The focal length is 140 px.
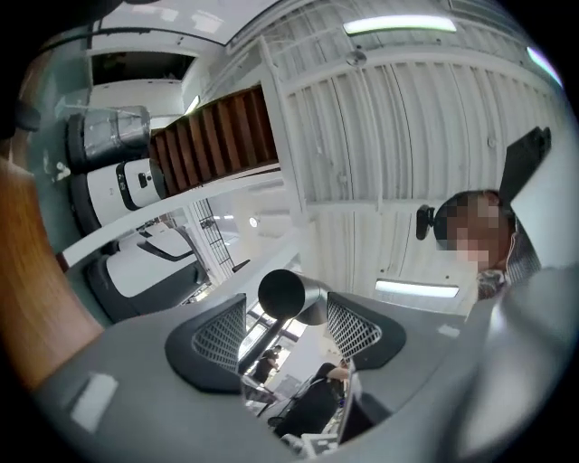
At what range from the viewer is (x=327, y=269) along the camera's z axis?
239.1 cm

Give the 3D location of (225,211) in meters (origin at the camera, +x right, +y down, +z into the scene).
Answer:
(-3.393, -1.031, 7.008)

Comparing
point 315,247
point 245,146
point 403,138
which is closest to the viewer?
point 403,138

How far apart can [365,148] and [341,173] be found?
41.4cm

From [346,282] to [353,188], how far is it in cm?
165.4

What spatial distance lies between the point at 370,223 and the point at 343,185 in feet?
2.03

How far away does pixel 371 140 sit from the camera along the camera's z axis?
1217 millimetres

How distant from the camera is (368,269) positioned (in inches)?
75.81

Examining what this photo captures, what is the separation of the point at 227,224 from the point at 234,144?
20.360 feet

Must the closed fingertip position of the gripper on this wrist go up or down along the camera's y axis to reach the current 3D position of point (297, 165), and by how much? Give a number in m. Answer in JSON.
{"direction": "up", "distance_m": 0.855}

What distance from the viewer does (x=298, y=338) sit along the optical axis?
4996mm

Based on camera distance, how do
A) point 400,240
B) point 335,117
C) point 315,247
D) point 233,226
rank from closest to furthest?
1. point 335,117
2. point 400,240
3. point 315,247
4. point 233,226

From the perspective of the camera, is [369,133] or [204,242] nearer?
[369,133]

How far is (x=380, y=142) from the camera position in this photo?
117.1cm

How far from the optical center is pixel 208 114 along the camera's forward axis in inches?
61.87

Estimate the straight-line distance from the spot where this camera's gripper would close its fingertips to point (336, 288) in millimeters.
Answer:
2764

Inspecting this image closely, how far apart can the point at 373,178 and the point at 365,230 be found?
692 mm

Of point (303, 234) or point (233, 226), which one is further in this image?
point (233, 226)

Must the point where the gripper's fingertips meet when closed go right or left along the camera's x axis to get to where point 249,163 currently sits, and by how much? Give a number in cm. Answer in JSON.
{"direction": "left", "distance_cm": 58.2}

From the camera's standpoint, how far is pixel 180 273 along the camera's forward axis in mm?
1008

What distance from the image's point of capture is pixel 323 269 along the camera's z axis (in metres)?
2.46

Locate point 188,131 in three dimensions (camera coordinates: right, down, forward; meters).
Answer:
(-1.662, -1.651, 1.679)

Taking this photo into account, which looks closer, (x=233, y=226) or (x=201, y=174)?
(x=201, y=174)

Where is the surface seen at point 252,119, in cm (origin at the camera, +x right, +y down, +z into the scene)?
(-51.2, -160.5, 163.2)

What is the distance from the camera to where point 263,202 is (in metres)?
5.99

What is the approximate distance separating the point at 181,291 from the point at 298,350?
5.52 meters

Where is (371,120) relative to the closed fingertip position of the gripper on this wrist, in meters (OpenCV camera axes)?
(0.798, -1.116, 0.878)
